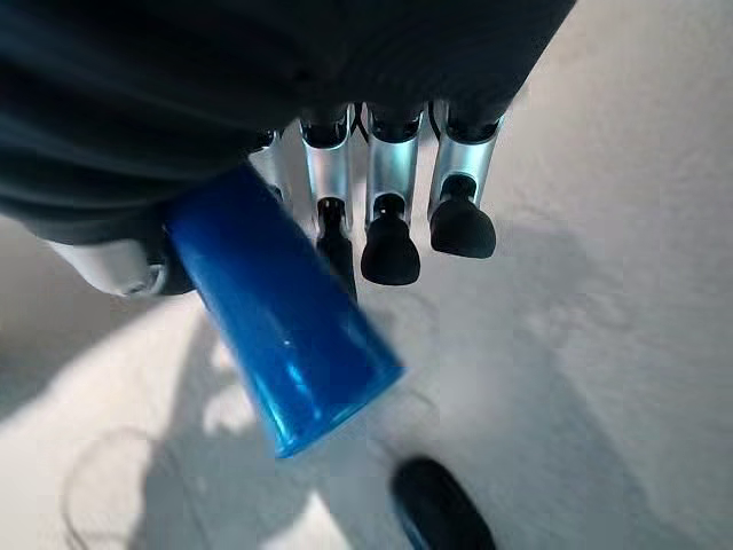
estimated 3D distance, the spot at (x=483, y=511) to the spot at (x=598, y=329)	22.8 cm
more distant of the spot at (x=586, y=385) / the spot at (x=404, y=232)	the spot at (x=586, y=385)
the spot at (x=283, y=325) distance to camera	9.7 cm
